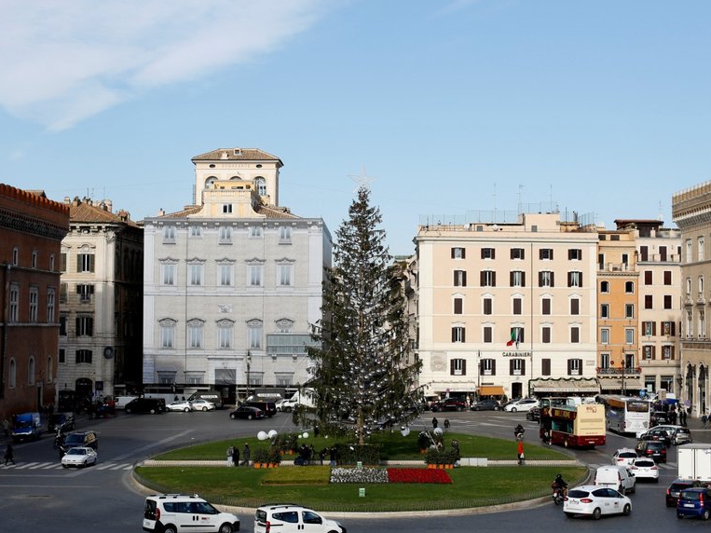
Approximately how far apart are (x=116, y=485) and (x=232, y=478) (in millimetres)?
5481

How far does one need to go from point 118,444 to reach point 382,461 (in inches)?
850

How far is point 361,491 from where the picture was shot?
45.6m

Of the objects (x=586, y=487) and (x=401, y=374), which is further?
(x=401, y=374)

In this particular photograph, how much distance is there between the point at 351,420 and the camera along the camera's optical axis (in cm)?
6346

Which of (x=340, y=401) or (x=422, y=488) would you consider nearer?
(x=422, y=488)

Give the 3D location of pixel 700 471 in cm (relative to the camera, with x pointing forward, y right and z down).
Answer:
(4817, 1519, 901)

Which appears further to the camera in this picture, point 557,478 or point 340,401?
point 340,401

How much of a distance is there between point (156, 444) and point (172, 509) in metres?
34.8

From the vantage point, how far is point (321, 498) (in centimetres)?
4565

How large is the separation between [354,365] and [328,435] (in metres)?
4.19

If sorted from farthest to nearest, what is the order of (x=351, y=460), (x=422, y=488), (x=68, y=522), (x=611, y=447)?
(x=611, y=447) > (x=351, y=460) > (x=422, y=488) > (x=68, y=522)

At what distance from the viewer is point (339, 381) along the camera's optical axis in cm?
6275

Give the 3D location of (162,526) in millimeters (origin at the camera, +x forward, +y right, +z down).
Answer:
(37830, -6660, 8962)

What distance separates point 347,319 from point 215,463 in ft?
36.9

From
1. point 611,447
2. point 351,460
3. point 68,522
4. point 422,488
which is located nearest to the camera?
point 68,522

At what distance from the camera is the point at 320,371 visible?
63.0 metres

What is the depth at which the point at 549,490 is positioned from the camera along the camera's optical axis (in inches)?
1915

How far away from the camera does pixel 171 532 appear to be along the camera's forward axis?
3795 centimetres

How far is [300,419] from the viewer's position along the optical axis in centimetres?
6203

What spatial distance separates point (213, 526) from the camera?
126 ft

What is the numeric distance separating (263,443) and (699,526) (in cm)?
3319

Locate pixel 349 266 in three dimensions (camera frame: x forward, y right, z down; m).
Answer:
(64.63, -0.33, 0.03)
